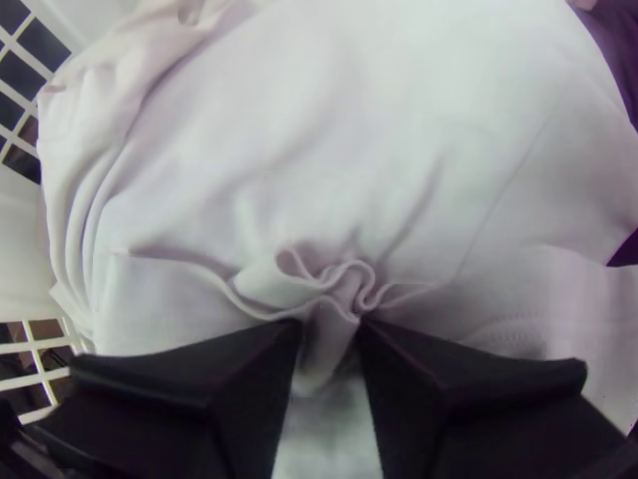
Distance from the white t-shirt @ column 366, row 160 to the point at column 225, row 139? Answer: 0.046 m
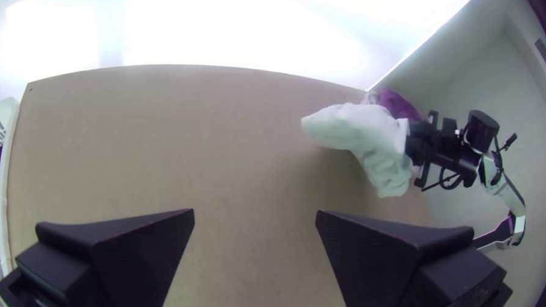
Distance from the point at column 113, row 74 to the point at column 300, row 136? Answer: 0.434 m
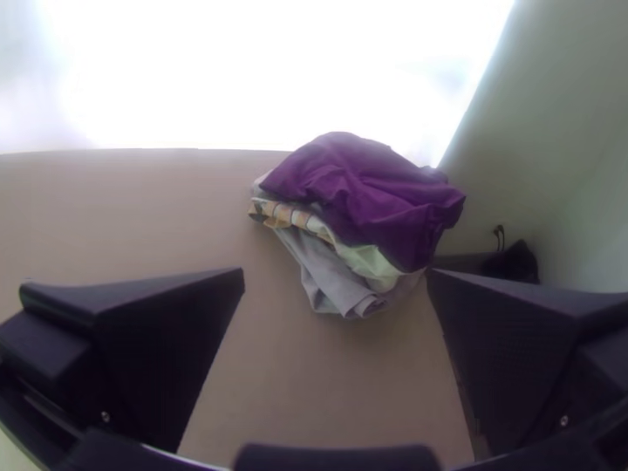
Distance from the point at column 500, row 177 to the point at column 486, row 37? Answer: 0.588 m
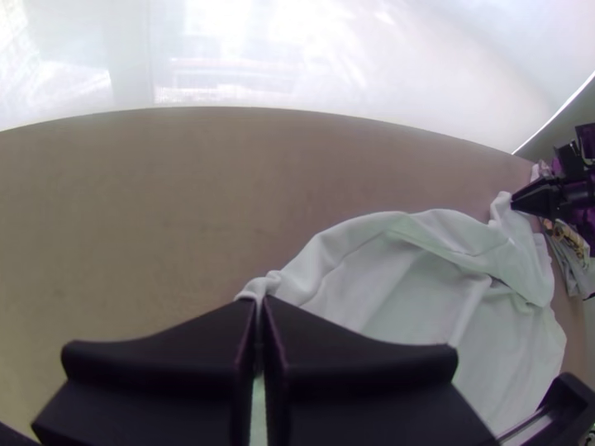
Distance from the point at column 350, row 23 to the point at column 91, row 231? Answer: 0.400 m
